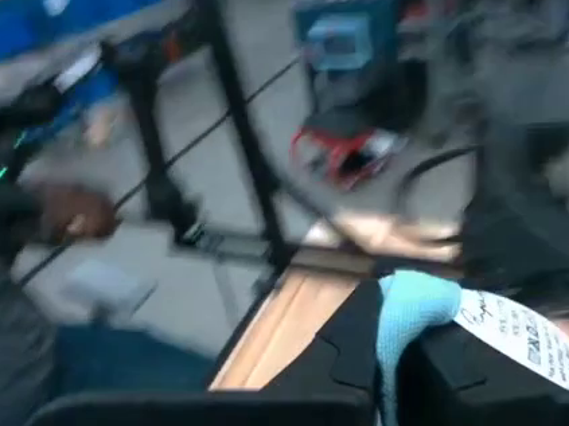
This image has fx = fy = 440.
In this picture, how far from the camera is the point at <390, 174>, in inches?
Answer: About 97.7 inches.
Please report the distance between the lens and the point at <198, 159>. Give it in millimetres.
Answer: It's 3154 millimetres away.
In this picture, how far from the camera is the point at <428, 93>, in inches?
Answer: About 103.3 inches from the camera.
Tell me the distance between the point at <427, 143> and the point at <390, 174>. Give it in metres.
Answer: That's roughly 0.353 metres.
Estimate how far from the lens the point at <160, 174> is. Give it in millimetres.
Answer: It's about 894 millimetres away.
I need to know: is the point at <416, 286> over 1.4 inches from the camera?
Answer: Yep
